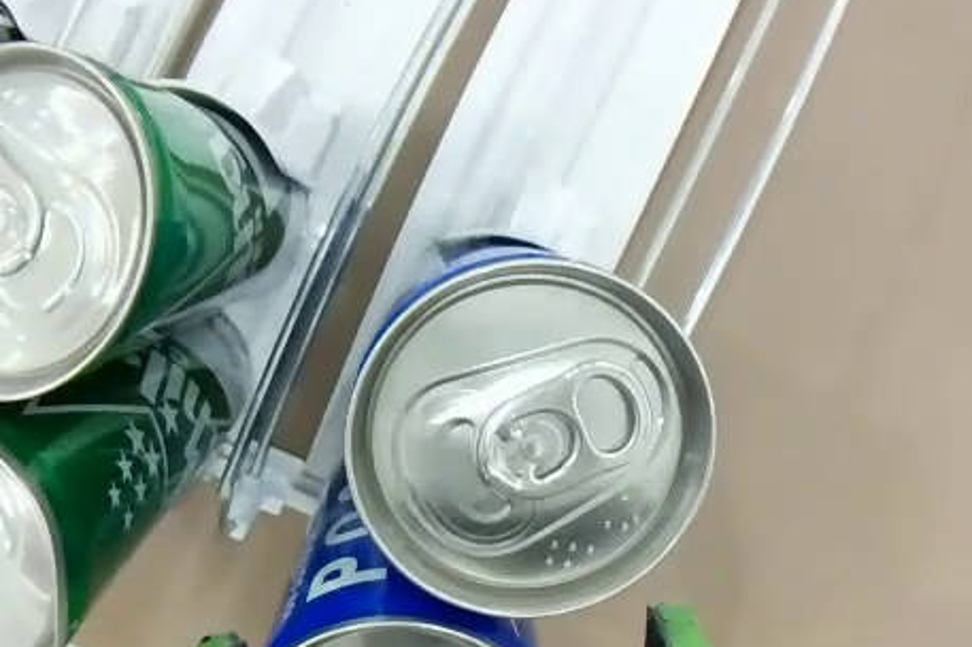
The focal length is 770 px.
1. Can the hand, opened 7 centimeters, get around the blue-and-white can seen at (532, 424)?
Yes.
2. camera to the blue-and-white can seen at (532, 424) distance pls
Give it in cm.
10.2 centimeters.
